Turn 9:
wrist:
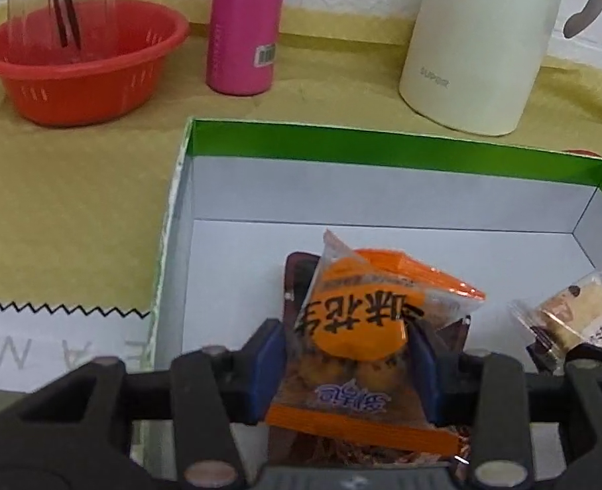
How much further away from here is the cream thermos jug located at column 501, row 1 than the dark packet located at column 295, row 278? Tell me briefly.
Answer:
Looks like 11.9 centimetres.
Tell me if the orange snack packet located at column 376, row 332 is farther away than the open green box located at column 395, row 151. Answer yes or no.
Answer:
No
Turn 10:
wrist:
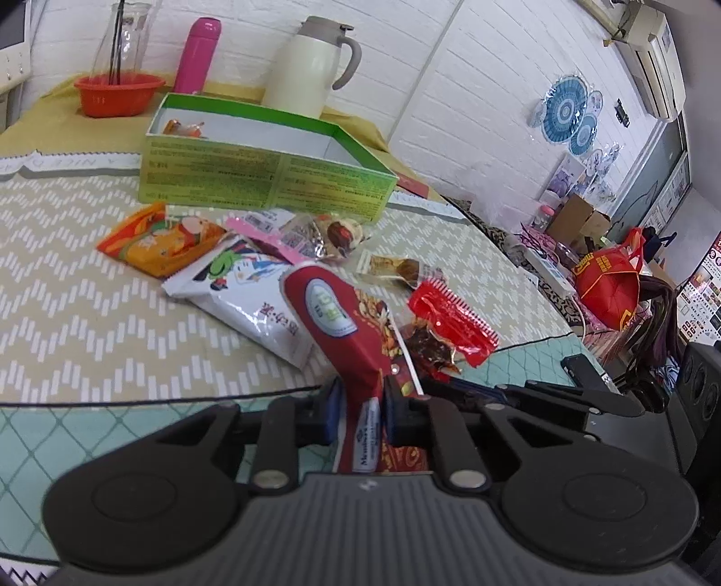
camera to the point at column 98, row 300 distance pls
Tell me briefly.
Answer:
Close to 16.6 centimetres.
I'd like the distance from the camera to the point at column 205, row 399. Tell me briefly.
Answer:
That's 16.2 centimetres.
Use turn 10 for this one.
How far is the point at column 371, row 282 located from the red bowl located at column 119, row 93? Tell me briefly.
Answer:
Around 51.1 centimetres, point to point.
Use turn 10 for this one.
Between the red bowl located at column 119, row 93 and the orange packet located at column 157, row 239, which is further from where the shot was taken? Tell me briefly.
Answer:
The red bowl is further away.
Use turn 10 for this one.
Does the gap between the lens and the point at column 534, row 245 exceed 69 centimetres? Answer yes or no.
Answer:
Yes
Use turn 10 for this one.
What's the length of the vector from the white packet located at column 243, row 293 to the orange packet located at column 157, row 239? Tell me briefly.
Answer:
Straight line: 8.3 centimetres.
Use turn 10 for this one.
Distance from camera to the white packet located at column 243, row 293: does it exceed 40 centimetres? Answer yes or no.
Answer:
No
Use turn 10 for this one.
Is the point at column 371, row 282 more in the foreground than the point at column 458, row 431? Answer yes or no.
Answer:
No
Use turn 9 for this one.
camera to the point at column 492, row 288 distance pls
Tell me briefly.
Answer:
Roughly 28.5 centimetres.
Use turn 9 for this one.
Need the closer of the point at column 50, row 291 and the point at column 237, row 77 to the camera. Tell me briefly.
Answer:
Should be the point at column 50, row 291.
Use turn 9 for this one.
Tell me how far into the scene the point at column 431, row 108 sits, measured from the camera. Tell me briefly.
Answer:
I'd say 44.4 centimetres.
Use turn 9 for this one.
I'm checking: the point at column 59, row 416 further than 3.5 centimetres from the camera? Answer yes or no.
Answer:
Yes
